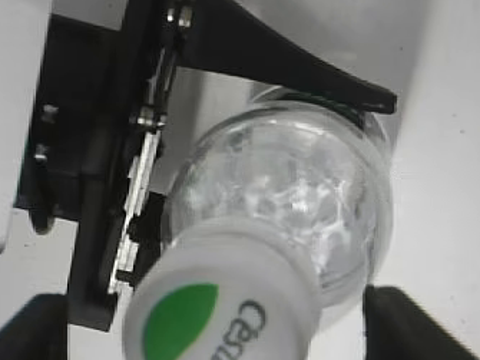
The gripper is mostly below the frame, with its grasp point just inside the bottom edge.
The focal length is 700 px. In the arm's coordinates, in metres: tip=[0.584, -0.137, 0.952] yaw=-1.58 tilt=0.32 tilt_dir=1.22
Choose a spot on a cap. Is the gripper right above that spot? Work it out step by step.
Cap: at (219, 344)
Spot straight below the gripper: (216, 347)
Gap right in the picture ≈ 0.004 m
Gap up in the picture ≈ 0.008 m
Picture right, in the arm's axes = (cos(yaw), sin(yaw)) = (cos(-1.58), sin(-1.58)) = (-0.009, -1.000)
Picture up, in the arm's axes = (-sin(yaw), cos(yaw)) = (1.000, -0.009)
Move = gap right * picture right + gap up * picture up = 0.004 * (-0.009, -1.000) + 0.008 * (1.000, -0.009) = (0.008, -0.004) m
Goal = tip + move = (0.584, -0.137) + (0.008, -0.004) = (0.592, -0.141) m
Distance to move = sqrt(0.008^2 + (-0.004)^2) = 0.009 m
Lined up (within 0.02 m)? 0.009 < 0.02, so yes
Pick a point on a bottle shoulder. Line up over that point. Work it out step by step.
Bottle shoulder: at (314, 191)
Spot straight below the gripper: (216, 347)
Gap right in the picture ≈ 0.010 m
Gap up in the picture ≈ 0.017 m
Picture right, in the arm's axes = (cos(yaw), sin(yaw)) = (cos(-1.58), sin(-1.58)) = (-0.009, -1.000)
Picture up, in the arm's axes = (-sin(yaw), cos(yaw)) = (1.000, -0.009)
Move = gap right * picture right + gap up * picture up = 0.010 * (-0.009, -1.000) + 0.017 * (1.000, -0.009) = (0.017, -0.010) m
Goal = tip + move = (0.584, -0.137) + (0.017, -0.010) = (0.601, -0.147) m
Distance to move = sqrt(0.017^2 + (-0.010)^2) = 0.01972 m
Already lined up (within 0.02 m)? 0.01972 < 0.02, so yes
